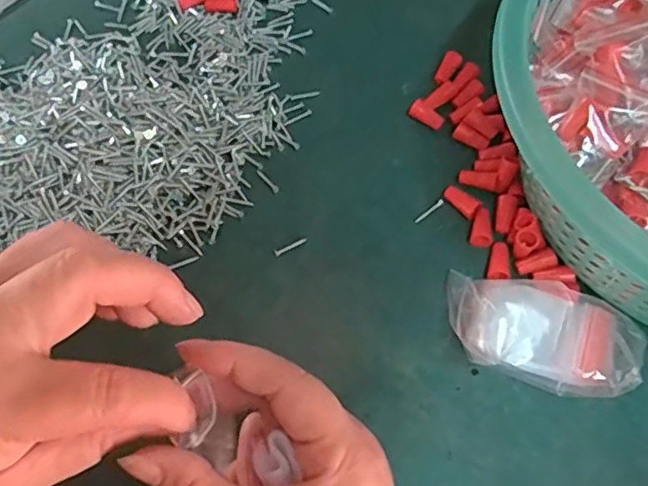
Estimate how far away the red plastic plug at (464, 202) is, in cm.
37.2
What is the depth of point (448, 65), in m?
0.41
